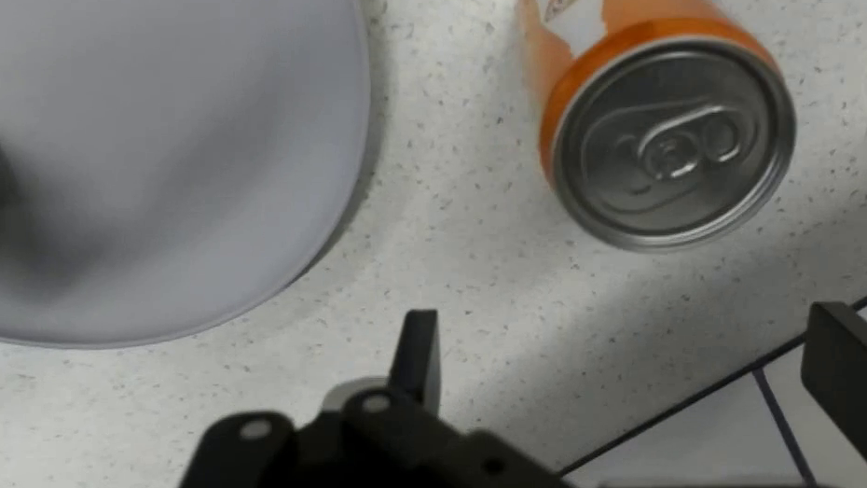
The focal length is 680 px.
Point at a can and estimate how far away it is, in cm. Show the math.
Location: (664, 108)
Opposite edges: (551, 184), (721, 10)
Size in pixels = sqrt((721 - 551)^2 + (184 - 10)^2) = 243 px
True size ≈ 5.1 cm
Distance = focal length * true size / size in pixels = 680 * 5.1 / 243 = 14.3 cm
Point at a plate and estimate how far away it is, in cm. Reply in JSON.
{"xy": [146, 52], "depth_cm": 23.2}
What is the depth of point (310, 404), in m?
0.348
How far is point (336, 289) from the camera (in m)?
0.304
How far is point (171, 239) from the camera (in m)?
0.279
